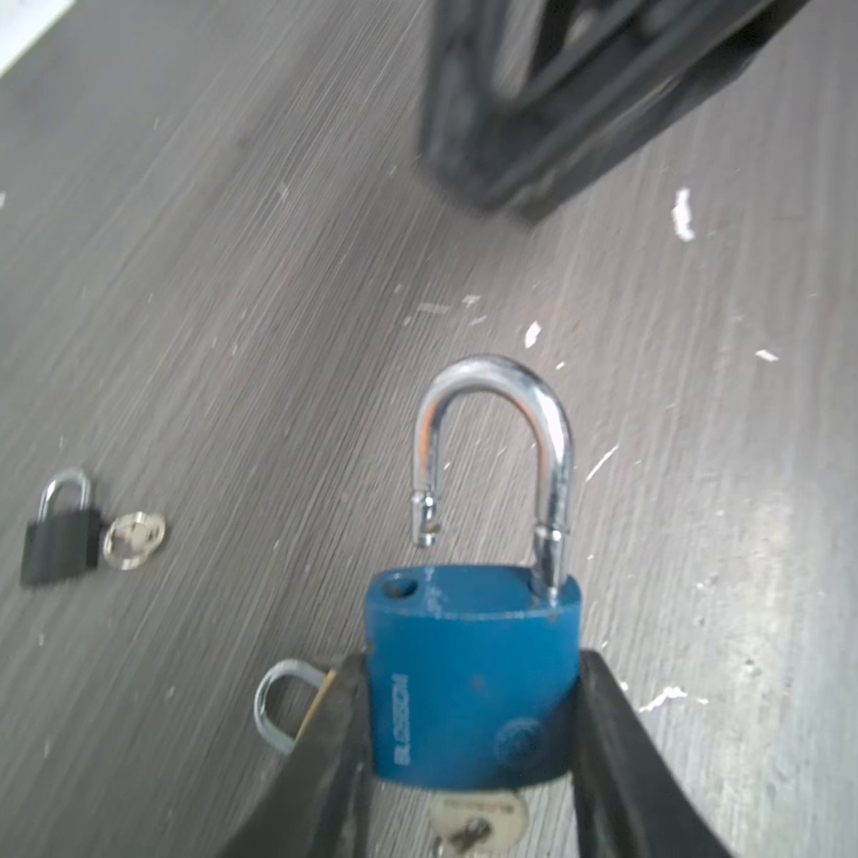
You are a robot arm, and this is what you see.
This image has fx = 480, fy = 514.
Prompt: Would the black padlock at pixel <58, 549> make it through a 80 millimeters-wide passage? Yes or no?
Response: yes

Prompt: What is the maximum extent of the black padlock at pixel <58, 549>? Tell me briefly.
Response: About 57 millimeters.

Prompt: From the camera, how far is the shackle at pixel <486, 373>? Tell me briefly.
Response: Roughly 86 millimeters from the viewpoint.

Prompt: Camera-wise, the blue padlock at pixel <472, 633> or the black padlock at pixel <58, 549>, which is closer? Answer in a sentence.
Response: The nearer one is the blue padlock.

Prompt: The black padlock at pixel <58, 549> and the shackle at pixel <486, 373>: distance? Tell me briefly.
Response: Around 249 millimeters, point to point.

